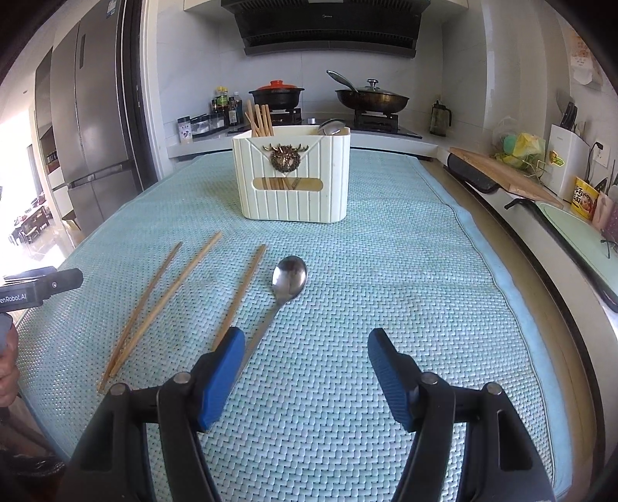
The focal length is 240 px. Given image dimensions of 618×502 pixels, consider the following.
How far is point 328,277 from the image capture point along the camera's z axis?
0.25 m

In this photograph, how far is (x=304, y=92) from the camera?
104.5 centimetres

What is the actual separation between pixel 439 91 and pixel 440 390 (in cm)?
148.0

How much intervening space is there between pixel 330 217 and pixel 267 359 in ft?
0.72

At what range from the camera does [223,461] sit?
110mm

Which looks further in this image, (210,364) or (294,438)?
(294,438)

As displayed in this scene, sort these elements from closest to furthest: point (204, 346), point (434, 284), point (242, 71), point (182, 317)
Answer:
point (204, 346), point (182, 317), point (434, 284), point (242, 71)

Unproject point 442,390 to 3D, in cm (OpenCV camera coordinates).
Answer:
(4.6, 4.1, 6.2)

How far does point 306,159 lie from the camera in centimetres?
27.7

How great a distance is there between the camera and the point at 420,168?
22.59 inches

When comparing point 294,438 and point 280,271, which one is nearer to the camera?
point 294,438

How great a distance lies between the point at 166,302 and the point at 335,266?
193 millimetres

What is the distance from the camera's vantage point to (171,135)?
77.2cm

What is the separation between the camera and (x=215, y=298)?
8.73 inches

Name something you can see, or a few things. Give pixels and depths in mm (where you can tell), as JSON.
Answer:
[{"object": "black pot", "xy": [276, 97], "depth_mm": 816}, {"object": "wok", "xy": [371, 99], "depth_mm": 724}, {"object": "pale green woven mat", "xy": [367, 270], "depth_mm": 258}, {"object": "metal spoon", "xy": [288, 282], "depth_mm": 222}, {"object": "cutting board", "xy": [502, 174]}, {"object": "cream utensil holder", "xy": [294, 178], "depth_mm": 298}]

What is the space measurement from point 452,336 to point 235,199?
0.41 metres

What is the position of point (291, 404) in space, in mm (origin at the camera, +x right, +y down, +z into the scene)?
(-10, 97, 147)

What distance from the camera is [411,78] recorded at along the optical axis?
880 mm
